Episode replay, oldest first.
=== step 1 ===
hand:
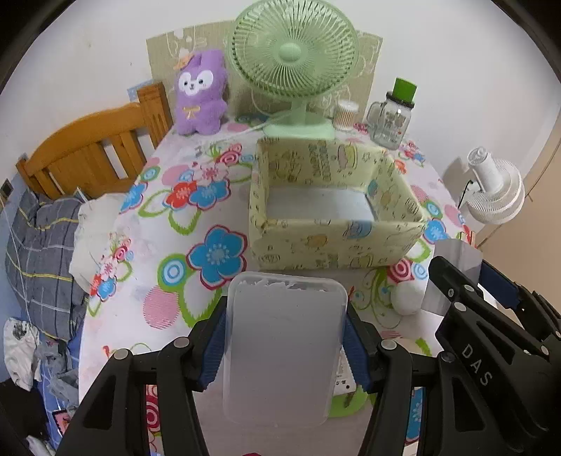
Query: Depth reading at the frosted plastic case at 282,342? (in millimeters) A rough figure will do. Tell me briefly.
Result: Somewhere near 91 mm.
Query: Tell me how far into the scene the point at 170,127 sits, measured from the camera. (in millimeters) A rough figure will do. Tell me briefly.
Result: The point at 170,127 sits about 487 mm away.
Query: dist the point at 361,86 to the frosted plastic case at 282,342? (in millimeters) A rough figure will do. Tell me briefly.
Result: roughly 629 mm
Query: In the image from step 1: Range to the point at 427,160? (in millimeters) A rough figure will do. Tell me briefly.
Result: Somewhere near 462 mm.
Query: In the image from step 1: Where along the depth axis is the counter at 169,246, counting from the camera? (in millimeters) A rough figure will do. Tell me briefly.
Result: I'd say 285 mm.
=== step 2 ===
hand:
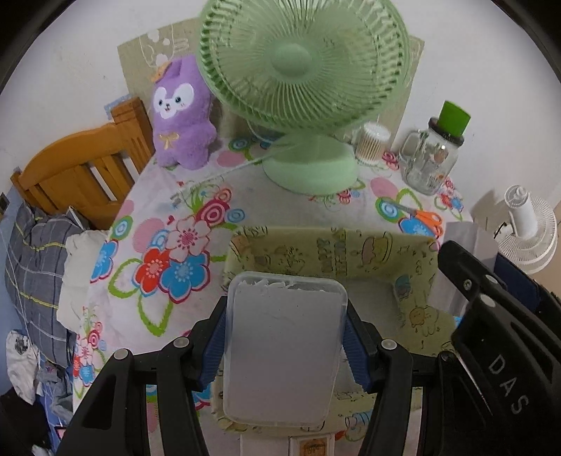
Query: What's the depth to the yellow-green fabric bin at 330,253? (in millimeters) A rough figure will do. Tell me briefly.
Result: I'd say 195 mm.
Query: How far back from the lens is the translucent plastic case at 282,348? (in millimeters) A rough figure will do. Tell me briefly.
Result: Somewhere near 91 mm.
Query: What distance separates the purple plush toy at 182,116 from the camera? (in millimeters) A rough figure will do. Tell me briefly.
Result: Estimated at 286 mm.
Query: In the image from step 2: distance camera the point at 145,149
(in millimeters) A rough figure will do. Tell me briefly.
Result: Roughly 389 mm.
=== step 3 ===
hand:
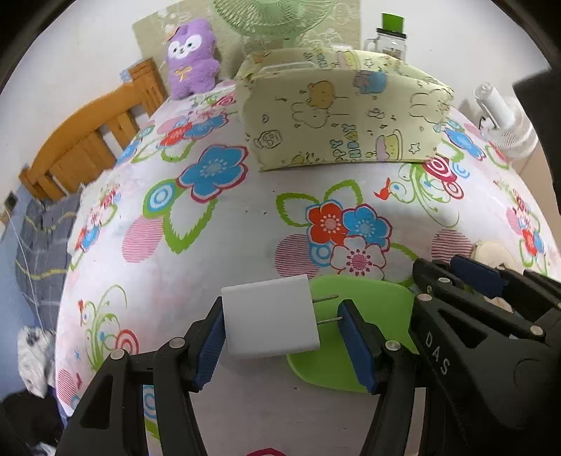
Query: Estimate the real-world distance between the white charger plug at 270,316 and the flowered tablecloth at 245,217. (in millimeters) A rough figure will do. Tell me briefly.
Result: Straight line: 101 mm.
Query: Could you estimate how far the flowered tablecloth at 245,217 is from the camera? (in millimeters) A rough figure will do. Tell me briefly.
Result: Roughly 178 mm from the viewpoint.
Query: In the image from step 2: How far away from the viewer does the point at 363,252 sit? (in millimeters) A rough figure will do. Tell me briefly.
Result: It's about 193 mm away.
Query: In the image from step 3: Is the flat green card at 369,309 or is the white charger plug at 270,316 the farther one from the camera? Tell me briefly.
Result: My answer is the flat green card.
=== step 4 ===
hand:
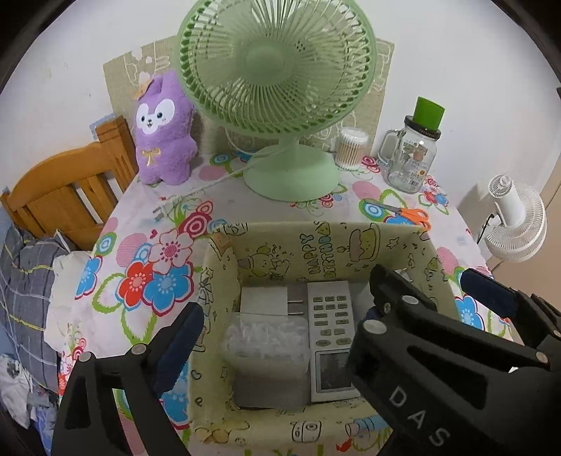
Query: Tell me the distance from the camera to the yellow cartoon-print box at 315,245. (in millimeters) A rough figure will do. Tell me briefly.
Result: Close to 186 mm.
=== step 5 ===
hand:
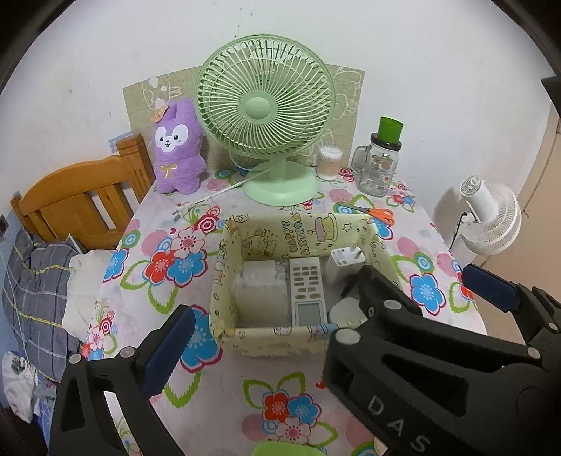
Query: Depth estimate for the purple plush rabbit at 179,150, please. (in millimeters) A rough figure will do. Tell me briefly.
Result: 398 mm or so.
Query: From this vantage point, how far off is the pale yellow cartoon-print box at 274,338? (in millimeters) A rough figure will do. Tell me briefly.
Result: About 172 mm.
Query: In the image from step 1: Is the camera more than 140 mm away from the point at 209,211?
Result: yes
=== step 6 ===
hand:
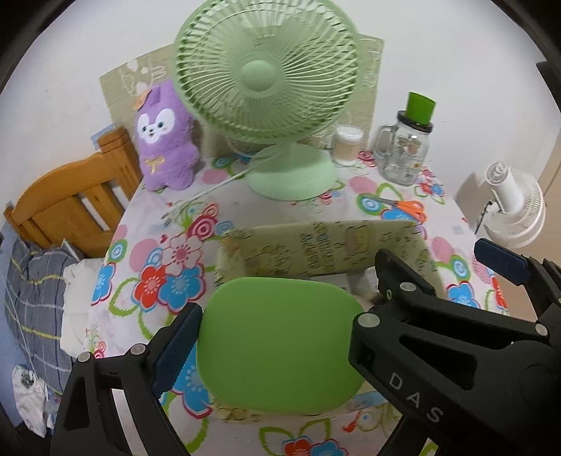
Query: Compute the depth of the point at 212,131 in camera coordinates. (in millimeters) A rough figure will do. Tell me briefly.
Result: Maybe 402 mm.
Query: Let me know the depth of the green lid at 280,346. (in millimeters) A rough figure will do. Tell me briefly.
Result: I'd say 99 mm.
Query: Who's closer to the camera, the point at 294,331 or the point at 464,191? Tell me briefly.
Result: The nearer one is the point at 294,331.
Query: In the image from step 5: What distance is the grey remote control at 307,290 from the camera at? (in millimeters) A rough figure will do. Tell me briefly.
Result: That's 280 mm.
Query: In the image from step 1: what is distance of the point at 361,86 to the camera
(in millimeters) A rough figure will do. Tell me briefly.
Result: Somewhere near 439 mm.
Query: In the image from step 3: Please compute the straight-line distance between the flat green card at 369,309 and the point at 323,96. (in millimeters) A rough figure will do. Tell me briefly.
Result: Straight line: 153 mm.
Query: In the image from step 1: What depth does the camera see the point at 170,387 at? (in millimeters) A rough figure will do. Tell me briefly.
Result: 48 mm or so.
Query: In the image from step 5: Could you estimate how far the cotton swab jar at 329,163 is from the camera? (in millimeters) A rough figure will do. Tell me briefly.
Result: Maybe 475 mm.
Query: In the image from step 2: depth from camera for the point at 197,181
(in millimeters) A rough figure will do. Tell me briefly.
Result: Estimated at 348 mm.
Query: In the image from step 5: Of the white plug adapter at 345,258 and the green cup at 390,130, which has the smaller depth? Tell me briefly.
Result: The white plug adapter is closer.
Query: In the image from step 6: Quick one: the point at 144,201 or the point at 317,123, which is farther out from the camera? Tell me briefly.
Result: It would be the point at 144,201.
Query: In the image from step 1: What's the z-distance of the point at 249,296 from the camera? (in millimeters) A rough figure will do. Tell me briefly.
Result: Depth: 95 mm.
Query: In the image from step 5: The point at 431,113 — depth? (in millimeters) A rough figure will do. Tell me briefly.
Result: Approximately 429 mm.
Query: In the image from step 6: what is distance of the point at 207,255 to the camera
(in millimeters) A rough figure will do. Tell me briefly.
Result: The camera is 295 mm from the point at 207,255.
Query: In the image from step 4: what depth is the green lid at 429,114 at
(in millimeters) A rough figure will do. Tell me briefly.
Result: 244 mm.
